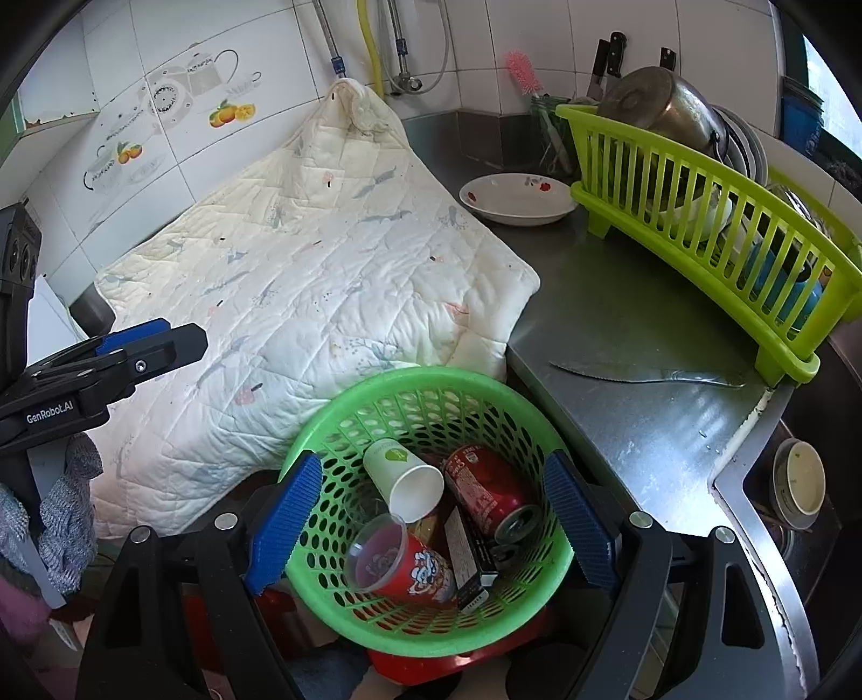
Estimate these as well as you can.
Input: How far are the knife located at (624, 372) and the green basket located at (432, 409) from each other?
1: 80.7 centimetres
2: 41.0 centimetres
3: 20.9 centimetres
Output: 3
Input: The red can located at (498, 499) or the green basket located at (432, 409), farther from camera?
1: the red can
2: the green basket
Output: 2
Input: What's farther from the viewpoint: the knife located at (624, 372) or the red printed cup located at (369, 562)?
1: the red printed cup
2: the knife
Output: 1
